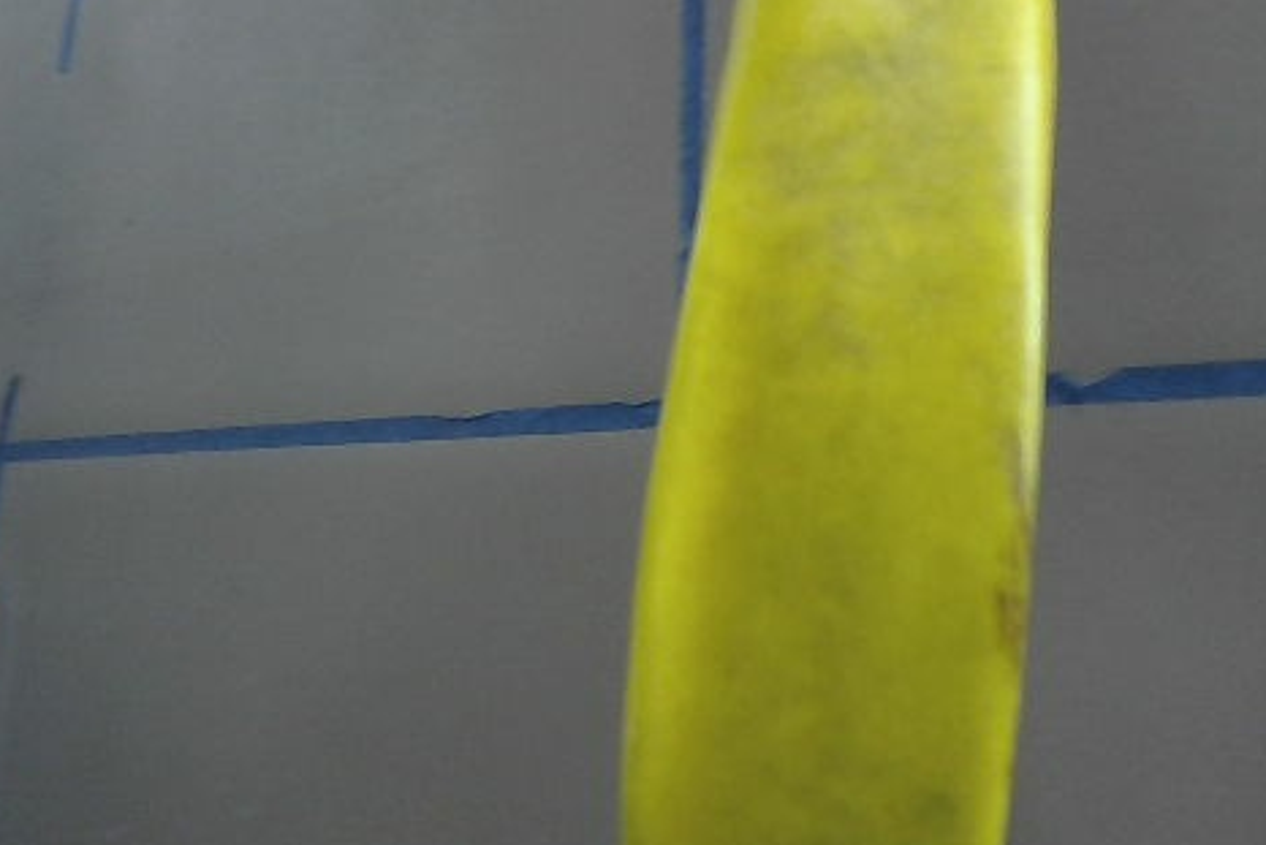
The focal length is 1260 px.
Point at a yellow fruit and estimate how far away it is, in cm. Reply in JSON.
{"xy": [829, 596], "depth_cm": 10.5}
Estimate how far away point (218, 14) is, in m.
0.62
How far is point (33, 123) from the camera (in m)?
0.68
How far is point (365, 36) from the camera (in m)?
0.56
